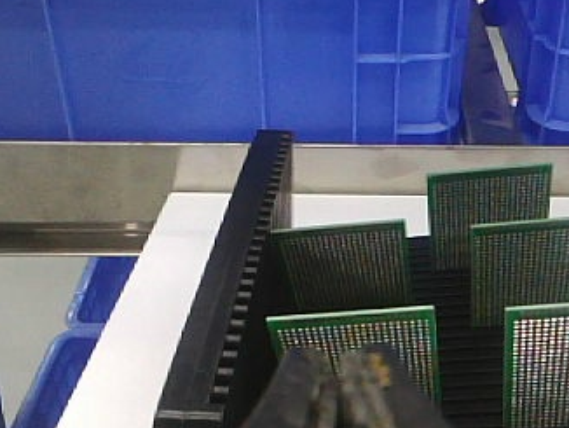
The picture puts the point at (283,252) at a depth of 38.4 centimetres.
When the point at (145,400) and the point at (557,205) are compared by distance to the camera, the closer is the point at (145,400).
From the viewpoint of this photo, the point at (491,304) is 39.1 centimetres away.
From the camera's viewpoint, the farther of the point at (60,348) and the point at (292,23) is the point at (60,348).
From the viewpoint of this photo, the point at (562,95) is 58.0 centimetres away.
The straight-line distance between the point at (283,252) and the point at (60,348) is 65.9 centimetres.
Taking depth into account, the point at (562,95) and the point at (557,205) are 7.7 centimetres apart.
